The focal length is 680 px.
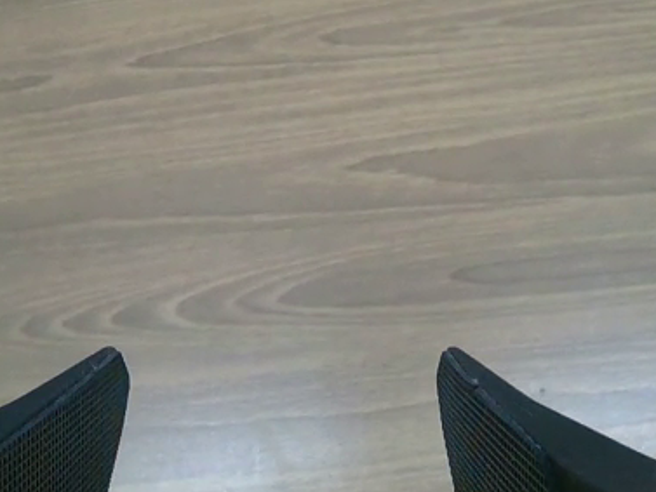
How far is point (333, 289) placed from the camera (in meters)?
0.374

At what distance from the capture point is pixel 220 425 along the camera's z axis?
13.66 inches

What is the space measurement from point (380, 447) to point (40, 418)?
0.860 feet

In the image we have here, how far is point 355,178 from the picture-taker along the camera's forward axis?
15.71 inches

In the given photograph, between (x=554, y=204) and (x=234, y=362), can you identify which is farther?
(x=554, y=204)

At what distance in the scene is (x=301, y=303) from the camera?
37.1 cm

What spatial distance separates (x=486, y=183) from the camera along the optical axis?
397mm

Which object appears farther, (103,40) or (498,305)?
(103,40)

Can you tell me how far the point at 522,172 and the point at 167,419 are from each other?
0.793ft

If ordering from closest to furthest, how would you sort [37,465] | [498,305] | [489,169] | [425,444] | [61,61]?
[37,465], [425,444], [498,305], [489,169], [61,61]

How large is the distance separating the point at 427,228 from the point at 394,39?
13.1cm

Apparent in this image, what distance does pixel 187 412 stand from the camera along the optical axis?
0.349m

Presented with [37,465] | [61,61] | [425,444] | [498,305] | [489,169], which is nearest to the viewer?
[37,465]

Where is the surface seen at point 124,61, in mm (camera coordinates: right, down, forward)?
(-129, -117, 433)

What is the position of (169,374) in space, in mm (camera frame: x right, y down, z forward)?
(-84, 69, 357)

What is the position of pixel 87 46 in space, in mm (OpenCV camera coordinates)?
(-154, -128, 438)

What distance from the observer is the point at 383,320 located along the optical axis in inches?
14.44

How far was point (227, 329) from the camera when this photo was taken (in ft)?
1.201

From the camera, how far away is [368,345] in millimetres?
362

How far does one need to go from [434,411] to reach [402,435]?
0.81 inches

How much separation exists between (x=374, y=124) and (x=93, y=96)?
0.576 feet

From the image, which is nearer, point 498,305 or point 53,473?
point 53,473

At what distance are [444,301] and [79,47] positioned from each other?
0.923 feet
